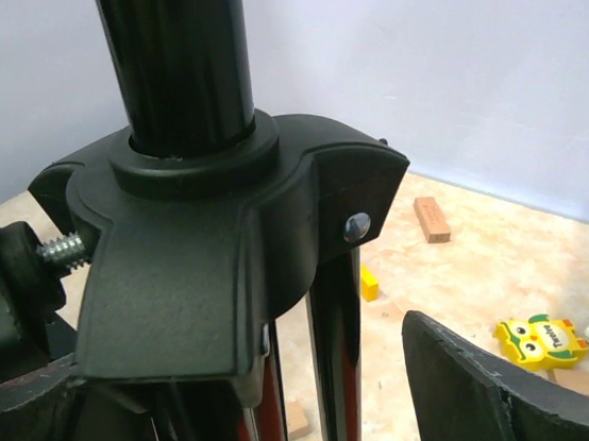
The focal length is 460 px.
Q1. Would choosing the yellow owl toy be an error if the request was for whichever of the yellow owl toy and the wooden block at pixel (436, 231) is further right in the image?
A1. no

Q2. If a marble started at the yellow owl toy and rolled straight toward the left edge of the photo, would it cross the photo's centre line?
A2. yes

Q3. Cropping slivers off the image's upper edge, which object is lost sooner, the yellow owl toy or the wooden block at pixel (436, 231)?
A3. the wooden block

Q4. Would the wooden block at pixel (436, 231) have a bigger row number than the yellow owl toy in an image array where row 0 is the top?
A4. no

